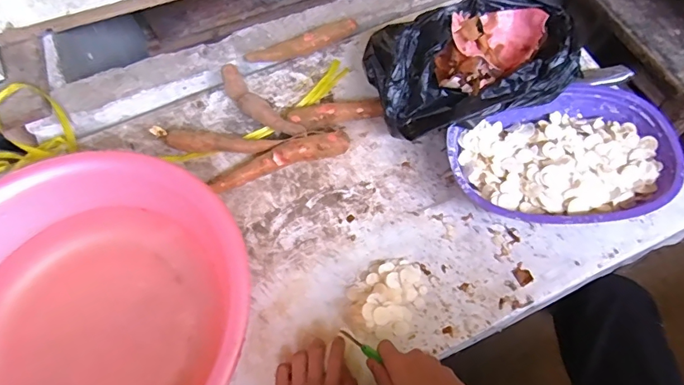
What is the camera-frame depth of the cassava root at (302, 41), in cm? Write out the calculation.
Edges: (249, 62), (356, 21)
True size across the line of sight ~ 19.8 cm
Apparent size = sqrt((356 - 249)**2 + (62 - 21)**2) = 115 px
Focal length ~ 450 px
Depth = focal length * true size / apparent size = 450 * 19.8 / 115 = 77.5 cm
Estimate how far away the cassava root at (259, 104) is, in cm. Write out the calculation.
Edges: (223, 66), (301, 136)
True size across the line of sight ~ 16.7 cm
Apparent size = sqrt((301 - 223)**2 + (136 - 66)**2) = 105 px
Depth = focal length * true size / apparent size = 450 * 16.7 / 105 = 71.6 cm
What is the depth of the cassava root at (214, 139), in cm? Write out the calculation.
Edges: (150, 133), (280, 140)
True size across the line of sight ~ 20.1 cm
Apparent size = sqrt((280 - 150)**2 + (140 - 133)**2) = 130 px
Depth = focal length * true size / apparent size = 450 * 20.1 / 130 = 69.6 cm
